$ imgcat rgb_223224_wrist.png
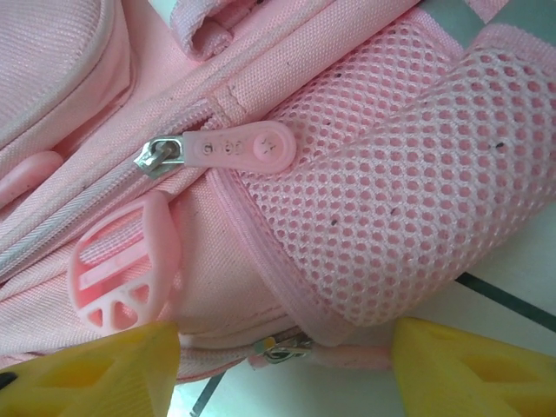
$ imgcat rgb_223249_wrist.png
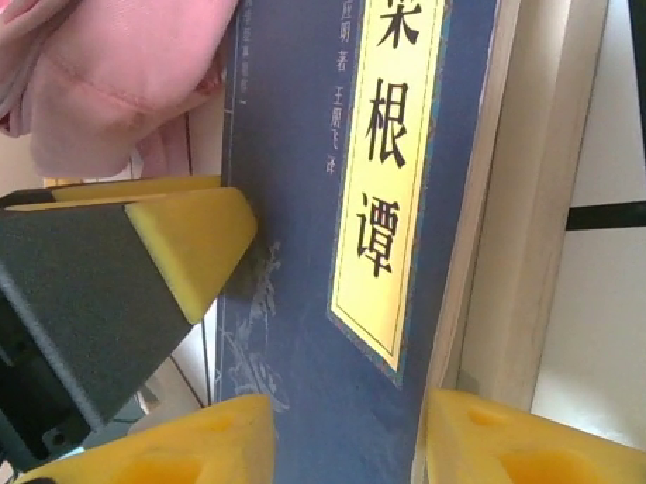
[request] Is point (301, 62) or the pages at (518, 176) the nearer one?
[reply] Between point (301, 62) and the pages at (518, 176), the lens is nearest to the pages at (518, 176).
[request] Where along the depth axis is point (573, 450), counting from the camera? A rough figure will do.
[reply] The distance from the camera to point (573, 450) is 7cm.
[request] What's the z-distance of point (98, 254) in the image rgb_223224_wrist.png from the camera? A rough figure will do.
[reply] The camera sees point (98, 254) in the image rgb_223224_wrist.png at a depth of 10cm.
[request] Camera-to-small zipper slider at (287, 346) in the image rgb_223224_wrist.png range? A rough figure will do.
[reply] The distance from the camera to the small zipper slider at (287, 346) in the image rgb_223224_wrist.png is 10cm.
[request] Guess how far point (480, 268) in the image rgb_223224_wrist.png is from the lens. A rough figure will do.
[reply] The camera's distance to point (480, 268) in the image rgb_223224_wrist.png comes out to 10cm.
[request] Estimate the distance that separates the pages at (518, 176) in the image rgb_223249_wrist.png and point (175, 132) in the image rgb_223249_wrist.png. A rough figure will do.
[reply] In the real scene, the pages at (518, 176) in the image rgb_223249_wrist.png and point (175, 132) in the image rgb_223249_wrist.png are separated by 19cm, point to point.
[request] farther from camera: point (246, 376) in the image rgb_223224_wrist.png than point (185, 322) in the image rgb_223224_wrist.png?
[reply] yes
